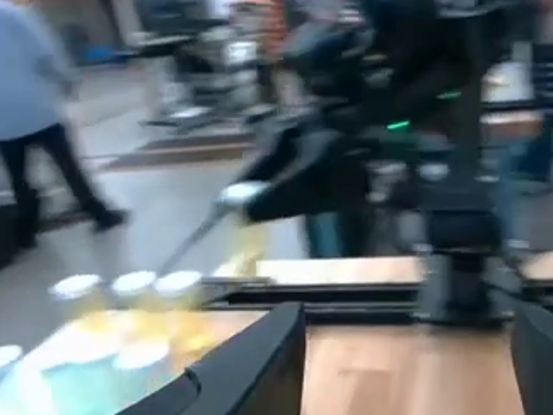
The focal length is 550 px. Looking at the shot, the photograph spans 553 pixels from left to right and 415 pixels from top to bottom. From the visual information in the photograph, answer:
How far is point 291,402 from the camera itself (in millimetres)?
89

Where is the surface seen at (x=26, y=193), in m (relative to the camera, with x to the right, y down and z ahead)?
(-1.438, -0.073, 3.521)

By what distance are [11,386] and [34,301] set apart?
2770 mm

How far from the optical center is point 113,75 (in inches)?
207.49

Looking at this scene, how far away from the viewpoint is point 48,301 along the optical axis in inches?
114.33

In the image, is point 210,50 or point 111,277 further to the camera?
point 210,50

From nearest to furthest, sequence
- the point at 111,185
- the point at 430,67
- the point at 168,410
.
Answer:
the point at 168,410, the point at 430,67, the point at 111,185

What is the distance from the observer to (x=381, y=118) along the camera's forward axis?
365 millimetres

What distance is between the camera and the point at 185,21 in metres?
5.158

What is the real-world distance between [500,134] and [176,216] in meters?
2.573

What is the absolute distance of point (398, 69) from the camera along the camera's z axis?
1.218 ft

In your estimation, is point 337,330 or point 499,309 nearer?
point 499,309

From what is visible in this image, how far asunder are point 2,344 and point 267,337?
110.74 inches

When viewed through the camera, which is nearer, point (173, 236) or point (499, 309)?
point (499, 309)

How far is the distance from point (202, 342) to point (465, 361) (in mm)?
301

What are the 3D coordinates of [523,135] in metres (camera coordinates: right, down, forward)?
(0.691, -0.203, 1.472)

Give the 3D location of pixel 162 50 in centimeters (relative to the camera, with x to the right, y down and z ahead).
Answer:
(-97.9, -139.5, 523.6)

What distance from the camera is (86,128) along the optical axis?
18.430 feet

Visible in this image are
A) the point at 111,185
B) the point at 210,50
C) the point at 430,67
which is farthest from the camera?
the point at 210,50

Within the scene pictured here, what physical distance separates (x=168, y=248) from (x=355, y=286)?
8.542 feet

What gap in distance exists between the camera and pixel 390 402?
54.4cm

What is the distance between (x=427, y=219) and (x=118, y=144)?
4914mm

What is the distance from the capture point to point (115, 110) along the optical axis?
549.7 cm
